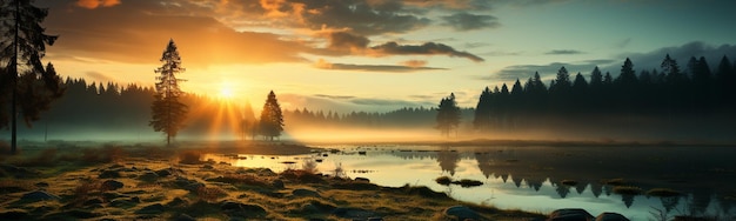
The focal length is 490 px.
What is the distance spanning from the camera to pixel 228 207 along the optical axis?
19562 millimetres

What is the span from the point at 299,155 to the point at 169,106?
2196 centimetres

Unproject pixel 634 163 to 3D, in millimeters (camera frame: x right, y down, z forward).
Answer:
(27095, 5443, 49781)

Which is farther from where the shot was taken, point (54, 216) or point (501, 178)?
point (501, 178)

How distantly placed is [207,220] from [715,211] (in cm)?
2187

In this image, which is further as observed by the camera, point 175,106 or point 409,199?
point 175,106

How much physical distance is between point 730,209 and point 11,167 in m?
37.0

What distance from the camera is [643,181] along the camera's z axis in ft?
114

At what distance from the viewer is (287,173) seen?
115 ft

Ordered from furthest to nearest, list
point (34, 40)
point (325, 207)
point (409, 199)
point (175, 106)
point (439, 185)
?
1. point (175, 106)
2. point (34, 40)
3. point (439, 185)
4. point (409, 199)
5. point (325, 207)

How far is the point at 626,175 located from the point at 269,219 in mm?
31774

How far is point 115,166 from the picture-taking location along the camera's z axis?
34.1 metres

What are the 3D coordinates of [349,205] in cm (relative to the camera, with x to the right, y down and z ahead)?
(-84, 434, 2242)

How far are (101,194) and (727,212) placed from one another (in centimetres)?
2743

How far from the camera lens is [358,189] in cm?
2906

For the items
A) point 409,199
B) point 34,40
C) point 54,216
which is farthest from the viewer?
point 34,40

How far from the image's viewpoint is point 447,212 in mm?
19156

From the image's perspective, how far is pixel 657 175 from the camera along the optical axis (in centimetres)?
3816

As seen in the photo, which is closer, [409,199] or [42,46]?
[409,199]

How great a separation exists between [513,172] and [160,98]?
193 ft

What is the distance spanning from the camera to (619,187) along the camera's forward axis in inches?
1174

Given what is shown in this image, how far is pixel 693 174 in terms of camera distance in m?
38.0

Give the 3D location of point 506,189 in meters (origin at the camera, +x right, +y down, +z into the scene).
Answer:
(8.79, 5.05, 31.14)
